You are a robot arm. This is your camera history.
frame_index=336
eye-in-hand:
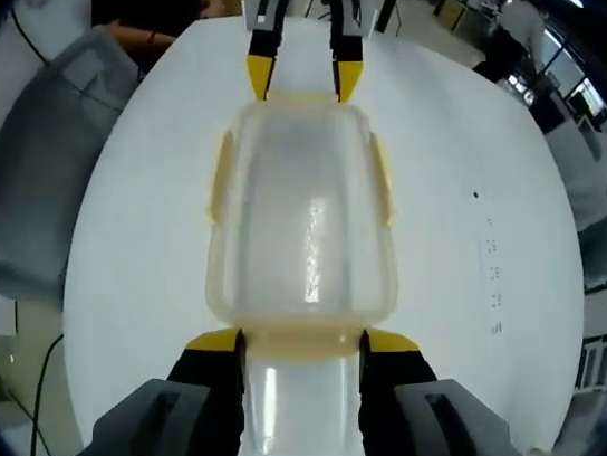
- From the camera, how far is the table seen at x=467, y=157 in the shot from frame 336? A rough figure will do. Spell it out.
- Three hundred twenty-six millimetres
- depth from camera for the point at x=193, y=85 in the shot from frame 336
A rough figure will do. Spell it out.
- Three hundred two millimetres
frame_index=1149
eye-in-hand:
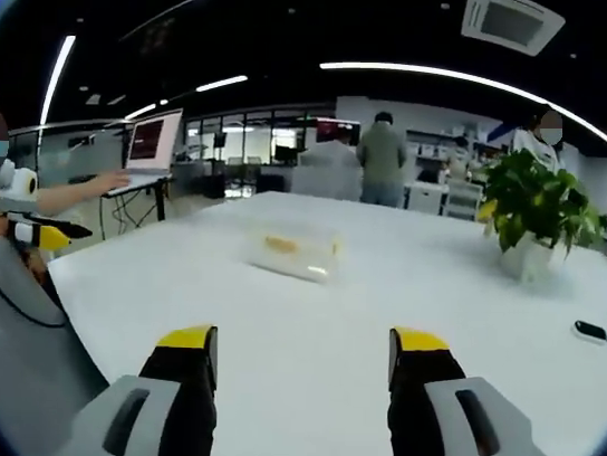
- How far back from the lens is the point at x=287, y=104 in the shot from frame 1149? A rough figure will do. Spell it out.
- Five thousand five hundred forty-four millimetres
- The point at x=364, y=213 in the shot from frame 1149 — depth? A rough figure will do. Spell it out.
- Nine hundred forty-four millimetres
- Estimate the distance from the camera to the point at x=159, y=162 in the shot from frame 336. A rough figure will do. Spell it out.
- Two hundred fifty-two millimetres
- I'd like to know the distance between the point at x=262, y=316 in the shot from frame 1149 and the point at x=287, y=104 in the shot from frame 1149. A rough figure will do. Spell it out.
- Six thousand two hundred twelve millimetres
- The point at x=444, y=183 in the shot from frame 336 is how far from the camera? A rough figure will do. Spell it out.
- Two hundred ninety-five millimetres
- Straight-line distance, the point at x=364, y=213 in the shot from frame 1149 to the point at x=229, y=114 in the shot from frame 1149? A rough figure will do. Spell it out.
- Five thousand nine hundred sixty-four millimetres
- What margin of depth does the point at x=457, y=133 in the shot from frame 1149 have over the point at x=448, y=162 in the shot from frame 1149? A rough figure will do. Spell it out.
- Six hundred eighty-one millimetres
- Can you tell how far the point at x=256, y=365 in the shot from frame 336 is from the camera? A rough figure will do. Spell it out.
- One hundred ninety-seven millimetres
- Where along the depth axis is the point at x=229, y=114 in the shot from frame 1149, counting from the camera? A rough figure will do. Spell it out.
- Five thousand six hundred two millimetres
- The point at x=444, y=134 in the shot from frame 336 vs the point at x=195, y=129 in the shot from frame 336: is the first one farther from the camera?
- Yes
